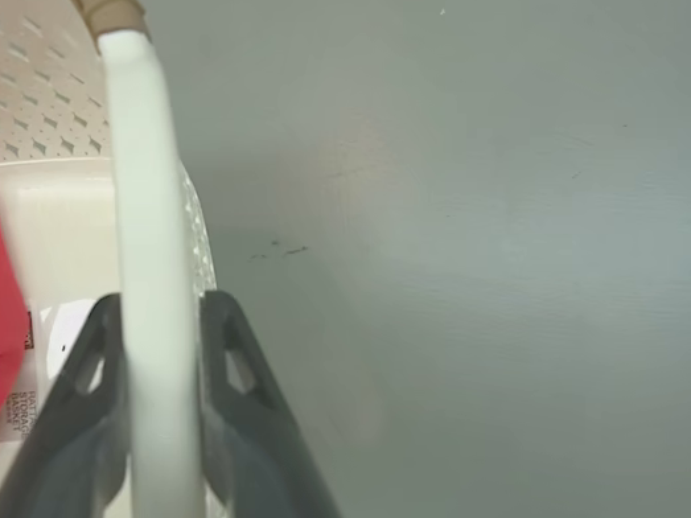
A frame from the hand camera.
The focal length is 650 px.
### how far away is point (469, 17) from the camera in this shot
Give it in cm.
40.5cm

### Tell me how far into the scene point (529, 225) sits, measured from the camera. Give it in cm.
39.0cm

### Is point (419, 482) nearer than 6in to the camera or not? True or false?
False

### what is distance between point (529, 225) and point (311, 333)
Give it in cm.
13.3cm

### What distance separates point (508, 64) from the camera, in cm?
40.0cm

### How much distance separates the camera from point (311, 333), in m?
0.386m

